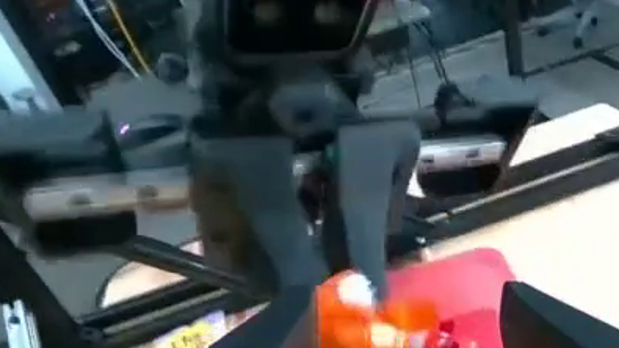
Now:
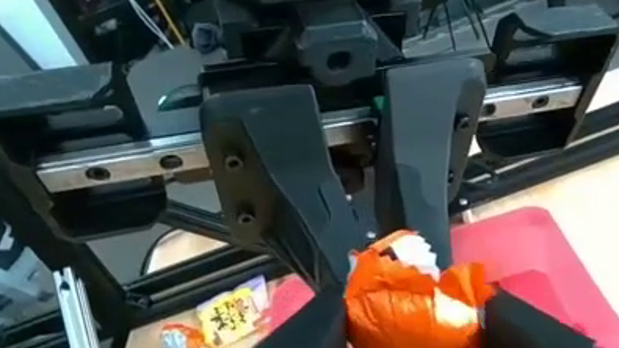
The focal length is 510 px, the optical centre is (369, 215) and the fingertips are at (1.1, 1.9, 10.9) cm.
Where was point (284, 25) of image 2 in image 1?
[258, 83]
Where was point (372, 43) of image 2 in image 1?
[332, 103]
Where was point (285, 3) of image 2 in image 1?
[261, 65]
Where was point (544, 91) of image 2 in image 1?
[477, 145]
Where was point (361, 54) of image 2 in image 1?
[322, 111]
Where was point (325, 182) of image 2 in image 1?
[290, 221]
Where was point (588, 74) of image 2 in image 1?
[511, 134]
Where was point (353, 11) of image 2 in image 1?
[317, 74]
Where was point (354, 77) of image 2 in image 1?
[316, 129]
